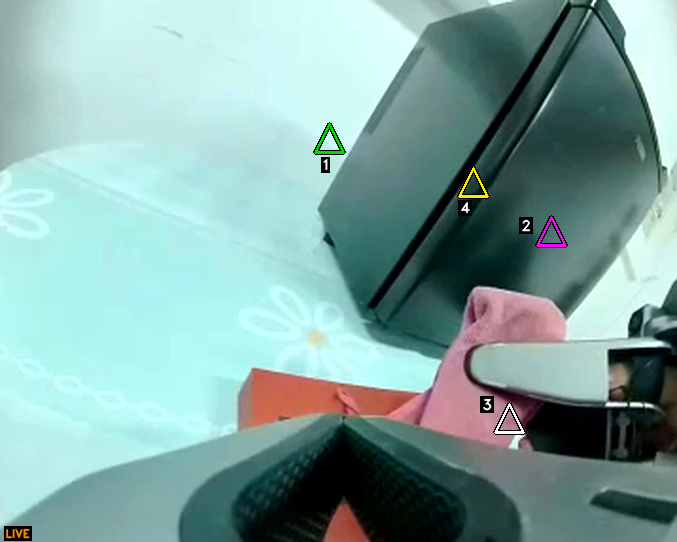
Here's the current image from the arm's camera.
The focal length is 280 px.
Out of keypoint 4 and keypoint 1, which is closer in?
keypoint 4
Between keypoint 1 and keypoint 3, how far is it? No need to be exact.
approx. 79 cm
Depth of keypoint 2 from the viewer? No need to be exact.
approx. 30 cm
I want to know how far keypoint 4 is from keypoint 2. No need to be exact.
approx. 14 cm
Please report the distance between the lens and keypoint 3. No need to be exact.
approx. 13 cm
